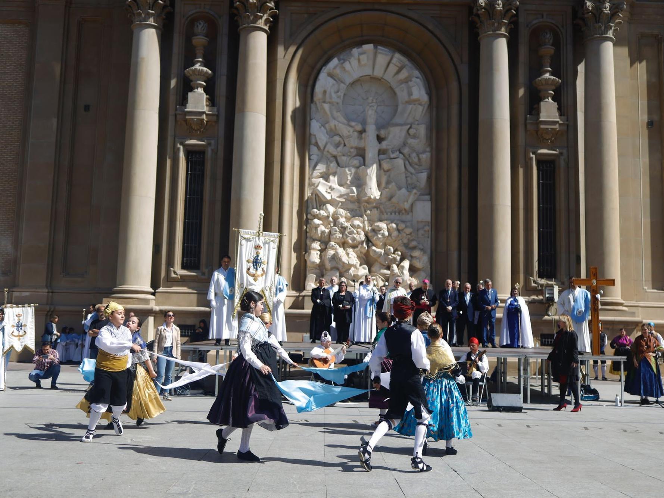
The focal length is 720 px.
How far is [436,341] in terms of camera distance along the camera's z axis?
9775mm

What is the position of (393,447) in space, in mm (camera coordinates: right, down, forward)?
(815, 2628, 9571)

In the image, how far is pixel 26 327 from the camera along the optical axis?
16.6 m

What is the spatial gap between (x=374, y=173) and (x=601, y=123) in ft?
23.3

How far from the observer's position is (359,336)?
19485 mm

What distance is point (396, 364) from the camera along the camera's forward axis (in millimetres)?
8594

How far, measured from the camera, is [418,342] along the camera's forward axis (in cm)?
836

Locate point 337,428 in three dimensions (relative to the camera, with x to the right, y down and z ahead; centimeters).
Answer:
(8, 281, 1137)

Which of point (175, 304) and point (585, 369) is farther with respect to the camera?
point (175, 304)

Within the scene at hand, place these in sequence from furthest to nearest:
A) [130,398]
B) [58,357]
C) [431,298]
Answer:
[431,298] → [58,357] → [130,398]

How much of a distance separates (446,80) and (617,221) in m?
7.01

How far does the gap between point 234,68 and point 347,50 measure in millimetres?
3782

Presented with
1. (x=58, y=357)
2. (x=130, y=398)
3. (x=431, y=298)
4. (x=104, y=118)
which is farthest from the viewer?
(x=104, y=118)

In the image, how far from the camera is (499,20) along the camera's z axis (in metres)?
22.2

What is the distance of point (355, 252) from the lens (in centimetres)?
2273

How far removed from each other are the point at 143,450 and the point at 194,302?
1332 centimetres

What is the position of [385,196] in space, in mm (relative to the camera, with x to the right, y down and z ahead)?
(1730, -1700, 23298)

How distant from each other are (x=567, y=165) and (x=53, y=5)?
1748 centimetres

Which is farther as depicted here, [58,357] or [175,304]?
[175,304]

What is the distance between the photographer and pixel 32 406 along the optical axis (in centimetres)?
1284

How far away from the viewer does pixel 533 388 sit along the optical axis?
18832 mm

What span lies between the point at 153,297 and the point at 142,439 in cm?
1228

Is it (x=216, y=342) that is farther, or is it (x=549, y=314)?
(x=549, y=314)
